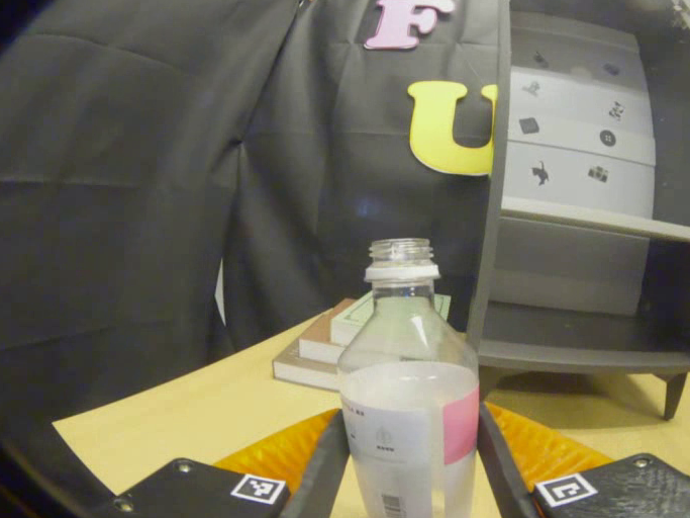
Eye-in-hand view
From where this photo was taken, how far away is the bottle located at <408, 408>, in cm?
Roughly 10.4 centimetres.
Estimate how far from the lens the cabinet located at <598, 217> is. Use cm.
The cabinet located at <598, 217> sits about 30.1 centimetres away.
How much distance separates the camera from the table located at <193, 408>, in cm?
I'd estimate 40.8 centimetres.
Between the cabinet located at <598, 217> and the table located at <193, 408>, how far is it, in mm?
It comes to 641 millimetres.
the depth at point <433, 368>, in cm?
Estimated at 11.0 centimetres.
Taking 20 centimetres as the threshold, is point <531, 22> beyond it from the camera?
Yes
